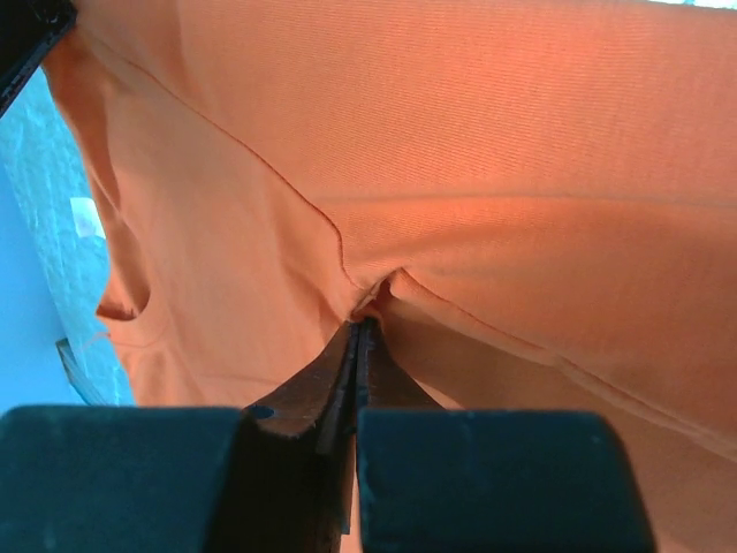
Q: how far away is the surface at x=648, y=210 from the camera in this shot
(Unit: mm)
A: 78 mm
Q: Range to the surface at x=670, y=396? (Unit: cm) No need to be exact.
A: 9 cm
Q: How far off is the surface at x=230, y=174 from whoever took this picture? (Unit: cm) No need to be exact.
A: 16 cm
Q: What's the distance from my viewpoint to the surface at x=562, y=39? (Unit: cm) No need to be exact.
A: 8 cm
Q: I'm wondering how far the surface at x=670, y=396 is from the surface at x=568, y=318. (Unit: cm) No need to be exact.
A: 2 cm
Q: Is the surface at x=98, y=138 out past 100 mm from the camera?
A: yes
